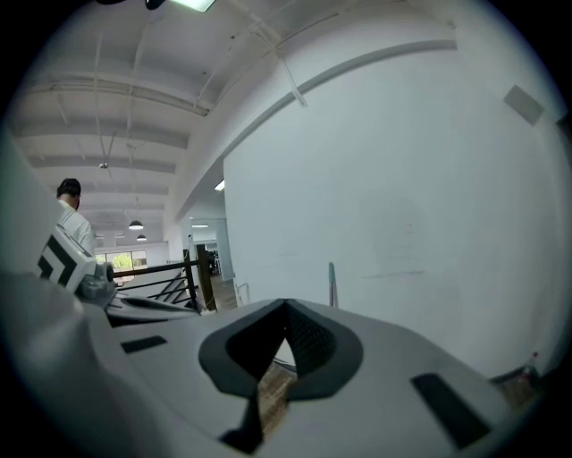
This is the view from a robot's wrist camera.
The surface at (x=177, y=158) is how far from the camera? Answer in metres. Roughly 2.769 metres from the viewpoint.
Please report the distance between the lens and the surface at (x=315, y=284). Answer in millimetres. Around 702 millimetres.
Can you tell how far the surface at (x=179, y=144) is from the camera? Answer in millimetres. The surface at (x=179, y=144) sits about 2158 millimetres away.
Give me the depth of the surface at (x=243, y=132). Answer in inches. That's 40.3 inches.
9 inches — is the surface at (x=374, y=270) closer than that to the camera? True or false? false
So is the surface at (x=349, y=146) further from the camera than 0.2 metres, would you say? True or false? true
